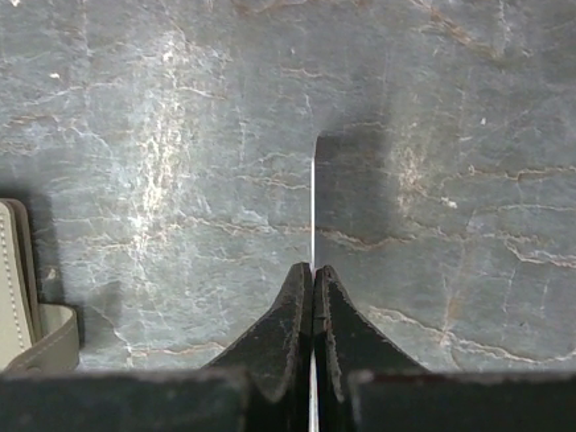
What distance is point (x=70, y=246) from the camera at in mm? around 198 millimeters
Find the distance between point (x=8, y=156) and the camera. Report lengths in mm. around 192 millimeters
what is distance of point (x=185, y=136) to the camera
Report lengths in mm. around 183 millimeters
